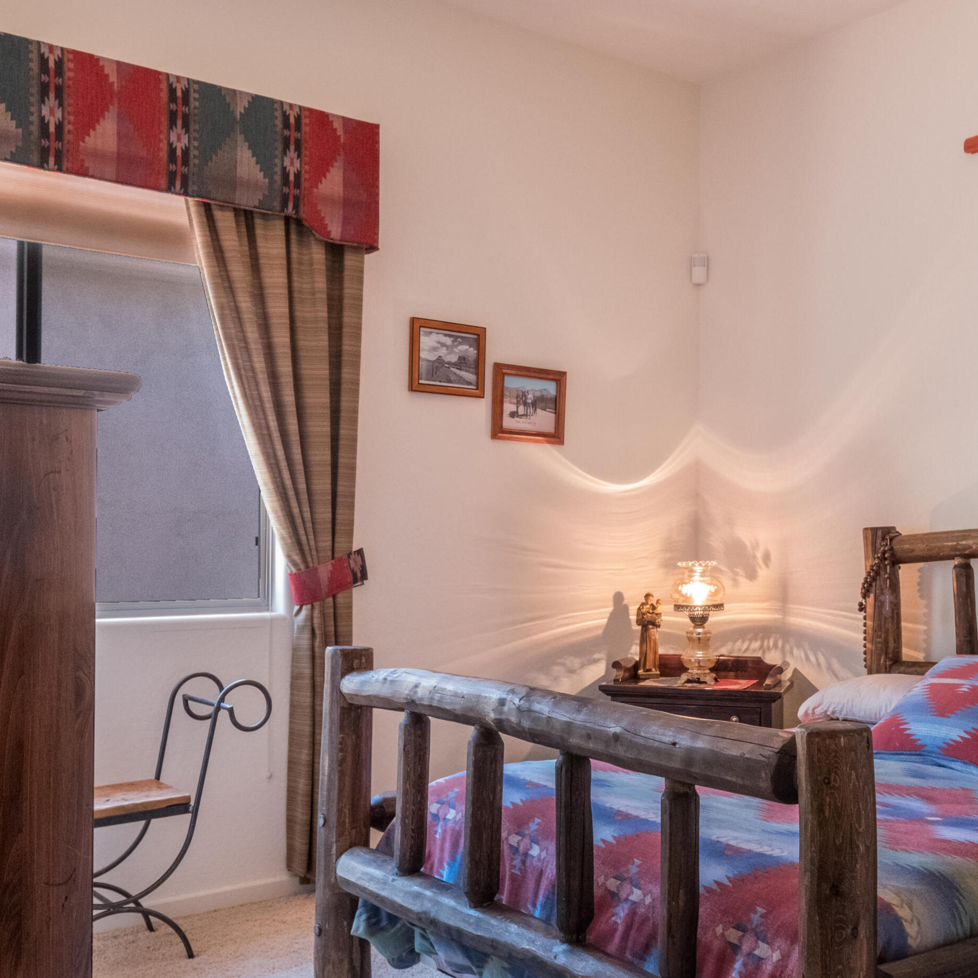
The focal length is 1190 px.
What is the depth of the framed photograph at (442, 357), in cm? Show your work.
Edges: (447, 321), (447, 394)
Real span ≈ 25.5 cm
Span in the image = 394 − 321 = 73 px
Depth = focal length × real span / span in the image = 1190 × 25.5 / 73 = 415.7 cm
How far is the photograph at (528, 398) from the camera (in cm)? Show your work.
Edges: (528, 366), (528, 441)
Real span ≈ 27.7 cm
Span in the image = 441 − 366 = 75 px
Depth = focal length × real span / span in the image = 1190 × 27.7 / 75 = 439.5 cm
